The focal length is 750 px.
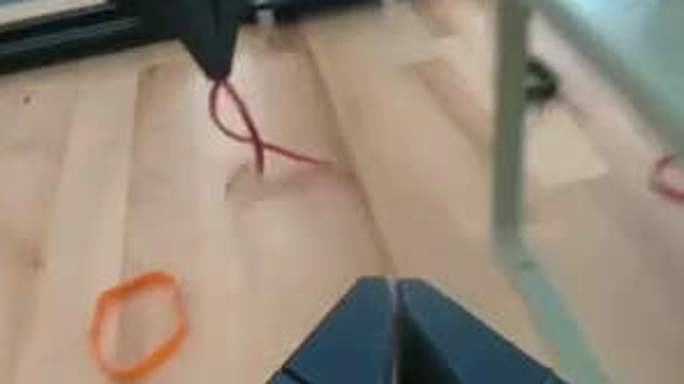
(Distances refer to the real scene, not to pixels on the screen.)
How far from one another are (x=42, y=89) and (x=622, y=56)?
0.508 metres

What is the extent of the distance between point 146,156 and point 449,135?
7.78 inches

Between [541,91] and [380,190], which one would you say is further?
[541,91]

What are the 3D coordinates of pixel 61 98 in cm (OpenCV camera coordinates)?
(-21.8, -7.3, 57.7)

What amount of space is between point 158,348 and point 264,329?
0.050 m

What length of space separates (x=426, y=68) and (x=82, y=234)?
0.263 m

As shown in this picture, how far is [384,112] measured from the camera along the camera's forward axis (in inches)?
19.61

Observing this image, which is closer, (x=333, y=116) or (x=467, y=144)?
(x=467, y=144)

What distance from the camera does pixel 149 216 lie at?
0.436 m

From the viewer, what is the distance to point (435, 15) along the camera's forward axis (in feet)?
2.009

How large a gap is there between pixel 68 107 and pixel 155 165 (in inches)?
5.13

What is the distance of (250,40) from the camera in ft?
2.037

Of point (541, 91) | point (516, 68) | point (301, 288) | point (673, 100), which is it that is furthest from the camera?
point (541, 91)

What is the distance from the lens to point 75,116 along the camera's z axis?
1.798 ft

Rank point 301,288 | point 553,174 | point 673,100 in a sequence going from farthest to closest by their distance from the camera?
point 553,174
point 301,288
point 673,100

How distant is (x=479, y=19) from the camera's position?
59.7cm

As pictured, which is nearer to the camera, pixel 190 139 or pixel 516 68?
pixel 516 68

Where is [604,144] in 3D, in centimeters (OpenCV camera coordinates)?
(15.2, -2.8, 43.7)

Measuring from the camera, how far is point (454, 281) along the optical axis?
14.25 inches

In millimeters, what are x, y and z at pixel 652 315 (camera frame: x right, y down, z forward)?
(136, 54, 329)

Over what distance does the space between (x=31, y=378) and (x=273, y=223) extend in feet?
0.475

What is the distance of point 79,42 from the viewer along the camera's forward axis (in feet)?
2.070

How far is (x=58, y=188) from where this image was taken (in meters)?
0.472
